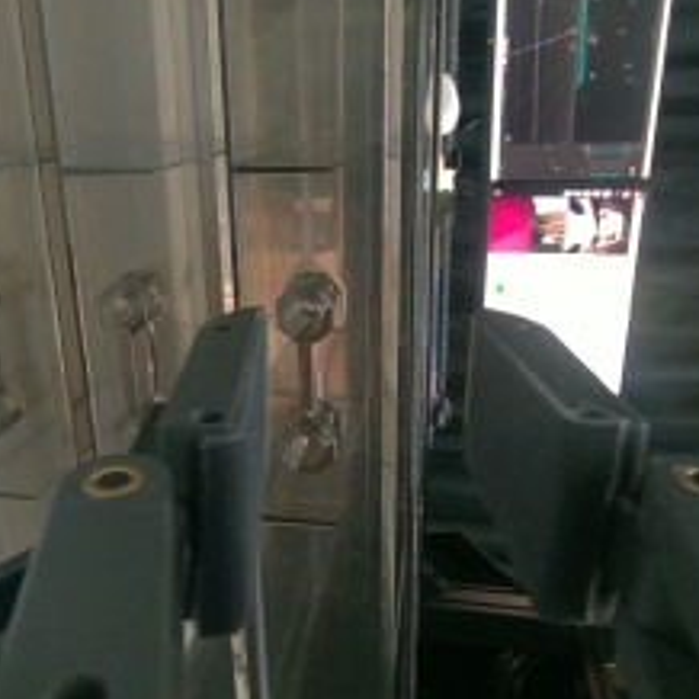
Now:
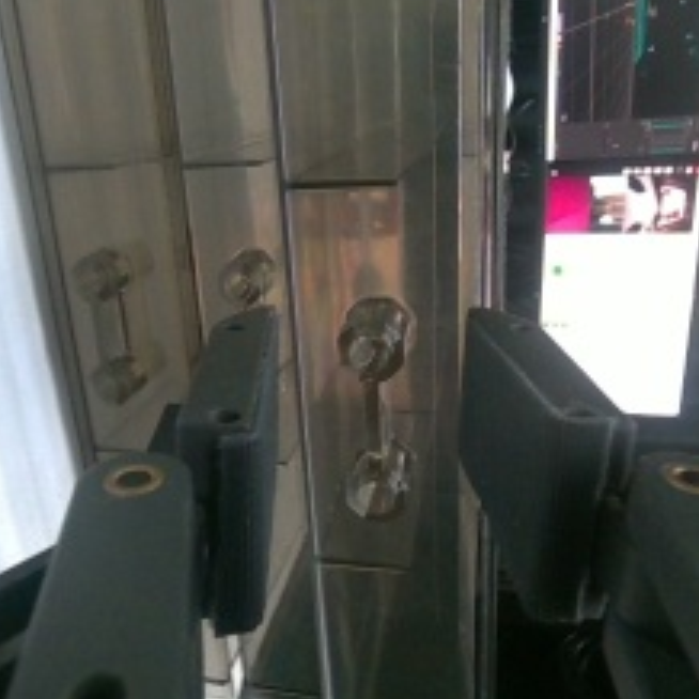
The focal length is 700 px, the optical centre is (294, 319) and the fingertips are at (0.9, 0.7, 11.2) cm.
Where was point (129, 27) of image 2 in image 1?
out of view
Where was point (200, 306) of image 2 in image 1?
[82, 331]
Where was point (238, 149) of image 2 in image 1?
[137, 152]
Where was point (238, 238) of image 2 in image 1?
[129, 255]
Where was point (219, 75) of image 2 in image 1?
[117, 75]
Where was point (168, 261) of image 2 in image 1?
[45, 279]
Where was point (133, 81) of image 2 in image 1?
[0, 71]
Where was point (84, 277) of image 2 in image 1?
out of view
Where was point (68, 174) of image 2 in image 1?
out of view
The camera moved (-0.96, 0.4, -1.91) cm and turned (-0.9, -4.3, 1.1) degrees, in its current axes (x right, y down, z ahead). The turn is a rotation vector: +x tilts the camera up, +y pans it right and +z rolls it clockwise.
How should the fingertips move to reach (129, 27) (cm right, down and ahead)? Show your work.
In image 1: out of view, so can't triangulate
Estimated depth ≈ 13.6 cm
Right of the camera = (x - centre x) · depth / focal length = (129 - 294) · 13.6 / 700 = -3.2 cm
Down from the camera = (y - centre y) · depth / focal length = (27 - 319) · 13.6 / 700 = -5.7 cm
From the fingertips = (right, down, depth) - fingertips = (-3.2, -5.7, 13.6) - (0.9, 0.7, 11.2) = (-4.1, -6.4, 2.4) cm
Between the fingers? no
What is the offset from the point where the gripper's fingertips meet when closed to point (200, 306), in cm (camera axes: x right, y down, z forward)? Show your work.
In image 1: (82, 331)
Lens distortion: small
Corrected for the turn = (82, 331) rotated by (0.9, 4.3, -1.1) degrees = (138, 323)
Disparity in x = 138 - 200 = -62 px
Pixels from centre = 138 - 294 = -156 px
Depth = (focal length · move right - pixels from centre · move ahead) / disparity = (700 · (-0.96) - (-156) · (-1.91)) / (-62) = (-672 - 297.96) / (-62) = -969.96 / (-62) = 15.6 cm
Right of the camera = (x - centre x) · depth / focal length = (200 - 294) · 15.6 / 700 = -2.1 cm
Down from the camera = (y - centre y) · depth / focal length = (306 - 319) · 15.6 / 700 = -0.3 cm
From the fingertips = (right, down, depth) - fingertips = (-2.1, -0.3, 15.6) - (0.9, 0.7, 11.2) = (-3.0, -1.0, 4.4) cm
Between the fingers? no
